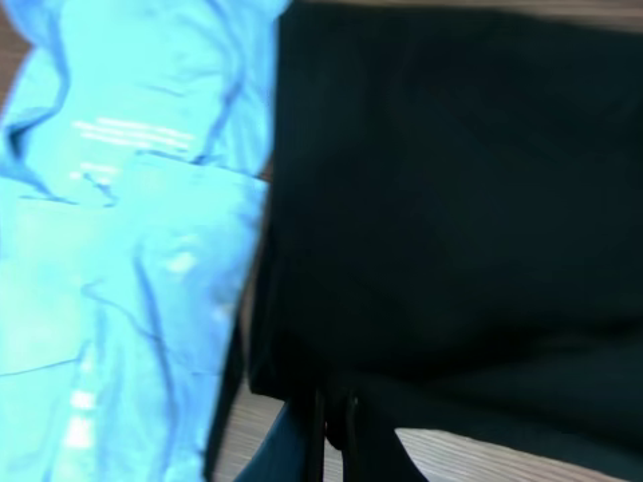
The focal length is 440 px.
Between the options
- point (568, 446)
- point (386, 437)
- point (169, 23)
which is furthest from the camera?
point (169, 23)

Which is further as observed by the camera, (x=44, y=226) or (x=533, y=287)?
(x=44, y=226)

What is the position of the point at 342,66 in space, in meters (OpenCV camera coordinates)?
(0.019, -0.155, 0.386)

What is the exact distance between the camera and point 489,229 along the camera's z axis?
13.87 inches

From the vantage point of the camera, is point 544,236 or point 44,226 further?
point 44,226

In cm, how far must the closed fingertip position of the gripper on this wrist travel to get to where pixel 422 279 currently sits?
27.3

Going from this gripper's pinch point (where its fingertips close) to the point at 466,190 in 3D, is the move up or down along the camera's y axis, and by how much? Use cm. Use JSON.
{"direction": "up", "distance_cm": 7.6}

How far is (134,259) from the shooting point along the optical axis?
0.377 m

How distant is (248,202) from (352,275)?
0.113 meters

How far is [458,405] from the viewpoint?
1.140 feet

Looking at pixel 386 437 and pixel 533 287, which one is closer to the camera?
pixel 386 437

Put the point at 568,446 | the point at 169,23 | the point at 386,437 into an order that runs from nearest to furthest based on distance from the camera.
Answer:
1. the point at 386,437
2. the point at 568,446
3. the point at 169,23

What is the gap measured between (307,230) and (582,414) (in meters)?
0.262

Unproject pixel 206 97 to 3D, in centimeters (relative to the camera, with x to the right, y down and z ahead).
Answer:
(-9.8, -12.4, 37.8)

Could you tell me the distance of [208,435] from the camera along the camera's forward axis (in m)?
0.389

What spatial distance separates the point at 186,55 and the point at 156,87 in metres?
0.040

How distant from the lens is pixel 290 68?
395 mm

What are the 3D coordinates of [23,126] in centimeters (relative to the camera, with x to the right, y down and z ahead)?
(-28.1, -10.8, 42.0)

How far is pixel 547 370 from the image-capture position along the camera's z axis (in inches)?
13.05

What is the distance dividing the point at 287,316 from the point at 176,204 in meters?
0.136

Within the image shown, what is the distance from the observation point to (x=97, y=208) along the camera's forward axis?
15.71 inches

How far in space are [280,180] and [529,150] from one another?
0.702 ft

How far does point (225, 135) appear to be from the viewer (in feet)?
1.263

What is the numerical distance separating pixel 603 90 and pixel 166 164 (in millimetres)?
377

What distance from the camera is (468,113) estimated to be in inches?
14.42

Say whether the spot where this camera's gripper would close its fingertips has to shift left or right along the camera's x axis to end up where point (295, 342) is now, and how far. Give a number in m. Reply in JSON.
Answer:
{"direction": "left", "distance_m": 0.025}

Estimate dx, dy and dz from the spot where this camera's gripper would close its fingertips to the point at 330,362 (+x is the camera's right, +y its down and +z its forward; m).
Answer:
(0.004, 0.066, 0.264)
